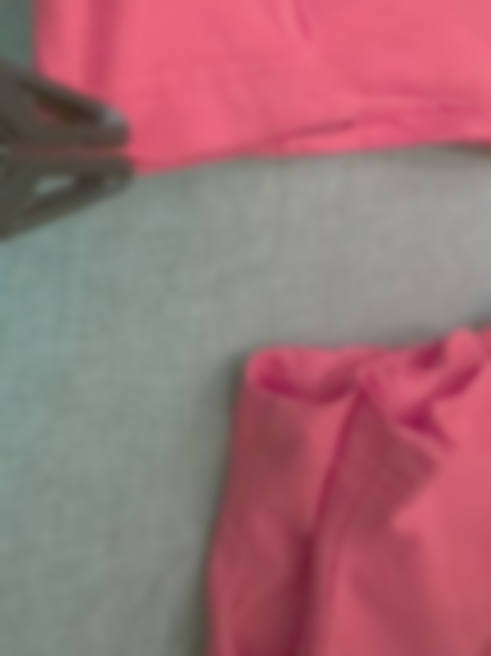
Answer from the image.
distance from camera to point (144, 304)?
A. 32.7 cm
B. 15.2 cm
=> B
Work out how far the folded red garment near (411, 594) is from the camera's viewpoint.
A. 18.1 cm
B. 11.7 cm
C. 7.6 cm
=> A
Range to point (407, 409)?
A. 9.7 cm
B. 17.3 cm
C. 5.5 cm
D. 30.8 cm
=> B
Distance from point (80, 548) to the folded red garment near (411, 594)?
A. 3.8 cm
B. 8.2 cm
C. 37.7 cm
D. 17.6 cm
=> B
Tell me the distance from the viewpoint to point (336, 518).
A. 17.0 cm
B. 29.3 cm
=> A
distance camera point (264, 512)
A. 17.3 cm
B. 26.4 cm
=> A
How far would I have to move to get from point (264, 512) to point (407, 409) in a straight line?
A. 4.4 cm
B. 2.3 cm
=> A
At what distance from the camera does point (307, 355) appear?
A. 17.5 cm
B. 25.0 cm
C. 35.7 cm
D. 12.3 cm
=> A
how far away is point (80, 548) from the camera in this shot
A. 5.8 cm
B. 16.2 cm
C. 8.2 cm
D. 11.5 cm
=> B
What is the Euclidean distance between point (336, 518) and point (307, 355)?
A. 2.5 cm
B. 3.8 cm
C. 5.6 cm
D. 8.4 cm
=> B
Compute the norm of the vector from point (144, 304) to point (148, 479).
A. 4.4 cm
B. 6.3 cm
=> A
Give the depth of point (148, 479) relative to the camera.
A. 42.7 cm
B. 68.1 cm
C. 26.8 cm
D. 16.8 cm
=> D
